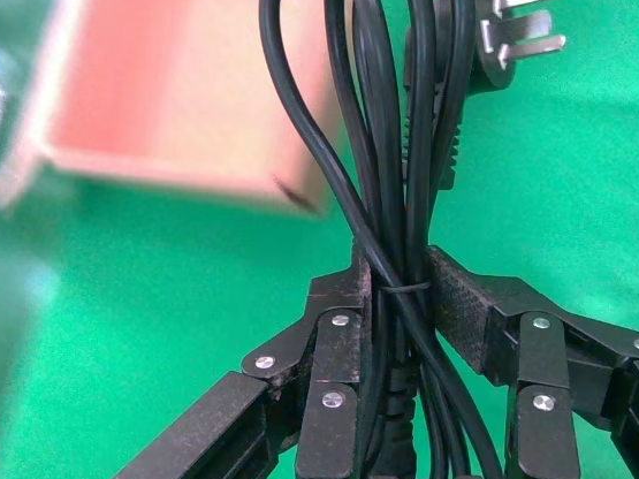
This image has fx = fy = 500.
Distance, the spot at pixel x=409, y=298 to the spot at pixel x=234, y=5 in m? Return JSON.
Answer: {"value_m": 0.296}
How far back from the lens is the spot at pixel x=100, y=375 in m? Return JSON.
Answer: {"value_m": 0.364}
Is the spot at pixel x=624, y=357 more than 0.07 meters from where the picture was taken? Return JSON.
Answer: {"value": true}
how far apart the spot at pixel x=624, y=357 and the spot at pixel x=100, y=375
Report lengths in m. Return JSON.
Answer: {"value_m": 0.350}
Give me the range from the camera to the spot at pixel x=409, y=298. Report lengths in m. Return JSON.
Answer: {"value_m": 0.138}
